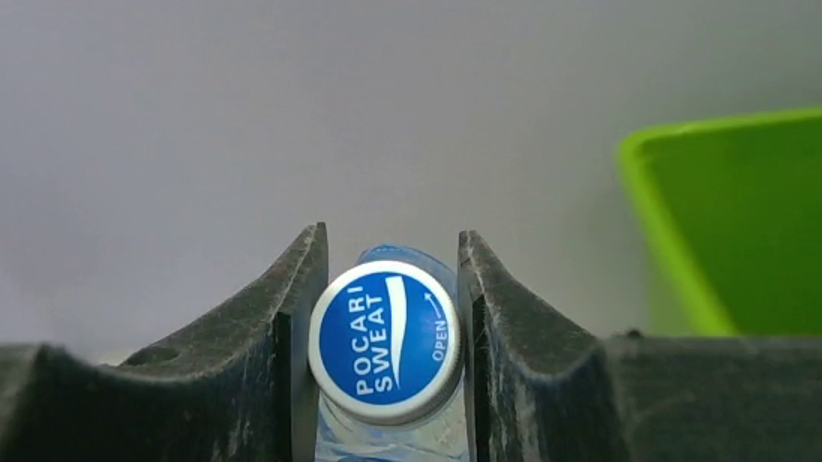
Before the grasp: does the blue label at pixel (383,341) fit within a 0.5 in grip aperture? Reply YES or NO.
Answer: NO.
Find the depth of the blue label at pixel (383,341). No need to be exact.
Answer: 4 in.
